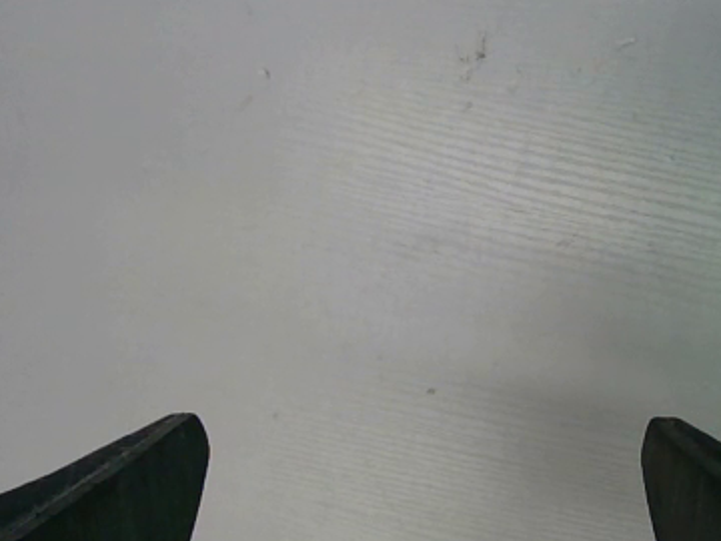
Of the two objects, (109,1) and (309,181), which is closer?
(309,181)

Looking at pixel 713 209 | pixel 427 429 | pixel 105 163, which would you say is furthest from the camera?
pixel 105 163

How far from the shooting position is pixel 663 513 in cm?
12.8

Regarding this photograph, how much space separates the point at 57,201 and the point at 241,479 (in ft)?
0.53

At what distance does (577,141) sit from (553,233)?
39 millimetres

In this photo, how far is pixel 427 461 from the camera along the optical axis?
34.3 cm

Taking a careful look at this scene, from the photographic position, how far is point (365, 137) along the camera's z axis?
1.151 feet

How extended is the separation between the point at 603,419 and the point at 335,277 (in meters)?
0.13

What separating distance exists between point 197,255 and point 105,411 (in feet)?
0.30

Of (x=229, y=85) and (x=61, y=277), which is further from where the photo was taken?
(x=61, y=277)

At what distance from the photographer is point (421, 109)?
34.3 cm

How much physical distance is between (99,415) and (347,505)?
132 mm

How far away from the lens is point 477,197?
336mm

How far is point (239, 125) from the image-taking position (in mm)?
369

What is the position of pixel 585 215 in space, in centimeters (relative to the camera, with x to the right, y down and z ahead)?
(9.4, -2.3, 32.2)

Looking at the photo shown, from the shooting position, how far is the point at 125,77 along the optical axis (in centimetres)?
38.6

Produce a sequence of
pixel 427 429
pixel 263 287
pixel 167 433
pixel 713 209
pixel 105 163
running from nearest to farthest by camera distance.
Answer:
pixel 167 433
pixel 713 209
pixel 427 429
pixel 263 287
pixel 105 163

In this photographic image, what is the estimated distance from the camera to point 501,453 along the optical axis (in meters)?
0.33

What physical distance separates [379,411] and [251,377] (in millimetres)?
63

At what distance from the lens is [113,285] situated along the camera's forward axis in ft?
1.28

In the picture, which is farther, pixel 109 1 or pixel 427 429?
pixel 109 1

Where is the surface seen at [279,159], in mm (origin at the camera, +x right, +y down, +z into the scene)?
(-35, -49, 363)

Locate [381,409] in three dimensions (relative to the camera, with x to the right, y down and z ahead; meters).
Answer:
(0.010, 0.063, 0.349)
